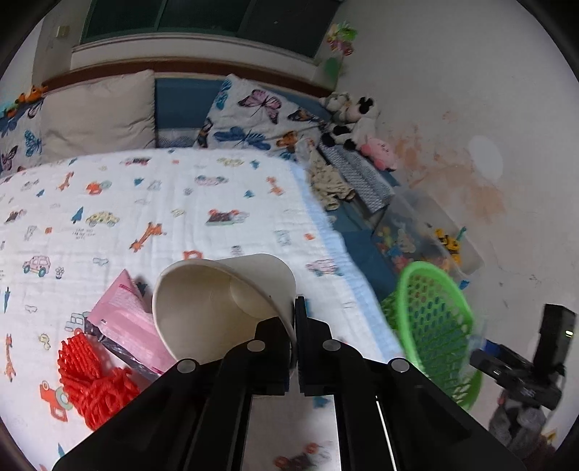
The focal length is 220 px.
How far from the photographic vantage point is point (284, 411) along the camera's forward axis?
0.150m

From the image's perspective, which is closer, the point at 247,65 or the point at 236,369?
the point at 236,369

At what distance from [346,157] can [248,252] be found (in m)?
0.991

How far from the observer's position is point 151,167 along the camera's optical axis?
29.7cm

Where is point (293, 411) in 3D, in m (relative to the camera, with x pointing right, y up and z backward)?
(0.004, -0.140, -0.152)

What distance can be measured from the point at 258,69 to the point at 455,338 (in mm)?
1533

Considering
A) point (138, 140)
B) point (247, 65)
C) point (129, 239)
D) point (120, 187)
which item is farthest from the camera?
point (247, 65)

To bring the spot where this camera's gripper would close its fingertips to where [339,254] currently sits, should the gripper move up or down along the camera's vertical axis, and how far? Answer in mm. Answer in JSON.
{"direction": "up", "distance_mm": 23}

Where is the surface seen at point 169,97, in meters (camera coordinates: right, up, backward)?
(-0.543, 0.676, -0.737)

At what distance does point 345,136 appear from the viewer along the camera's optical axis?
1.049 meters

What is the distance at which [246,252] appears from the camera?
252 mm

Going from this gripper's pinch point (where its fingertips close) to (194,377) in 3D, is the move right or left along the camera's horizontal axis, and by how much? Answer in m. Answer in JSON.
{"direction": "left", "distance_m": 0.030}

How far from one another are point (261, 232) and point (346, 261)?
12.1 centimetres

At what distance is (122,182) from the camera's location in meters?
0.254

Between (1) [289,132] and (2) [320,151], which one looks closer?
(1) [289,132]

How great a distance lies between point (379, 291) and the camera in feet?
2.314

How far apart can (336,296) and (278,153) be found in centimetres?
84.5

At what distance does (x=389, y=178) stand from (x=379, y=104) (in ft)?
1.601

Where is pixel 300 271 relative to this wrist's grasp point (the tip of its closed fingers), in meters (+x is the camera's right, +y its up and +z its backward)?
(0.014, 0.005, -0.128)

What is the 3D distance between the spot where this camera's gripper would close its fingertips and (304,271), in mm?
132

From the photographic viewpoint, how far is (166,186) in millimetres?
280

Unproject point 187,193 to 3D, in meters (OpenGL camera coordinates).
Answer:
(-0.142, 0.074, -0.283)

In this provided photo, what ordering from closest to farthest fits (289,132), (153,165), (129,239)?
(129,239)
(153,165)
(289,132)

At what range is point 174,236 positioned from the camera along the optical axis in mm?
231

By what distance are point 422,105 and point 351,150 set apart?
1.552 ft

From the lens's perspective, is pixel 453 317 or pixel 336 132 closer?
pixel 453 317

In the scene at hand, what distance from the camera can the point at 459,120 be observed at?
2.127ft
